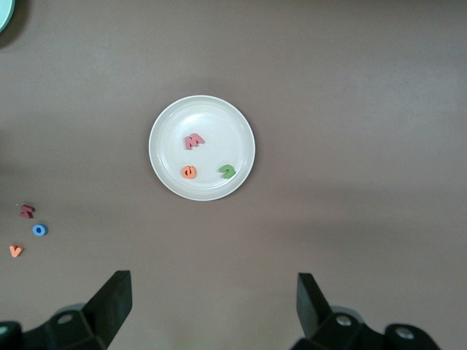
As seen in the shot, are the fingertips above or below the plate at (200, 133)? Below
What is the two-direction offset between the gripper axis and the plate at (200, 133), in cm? Left by 5.3 centimetres, up by 9.8 centimetres
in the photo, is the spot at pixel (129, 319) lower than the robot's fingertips Yes
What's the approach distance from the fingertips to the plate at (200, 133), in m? 0.392 metres
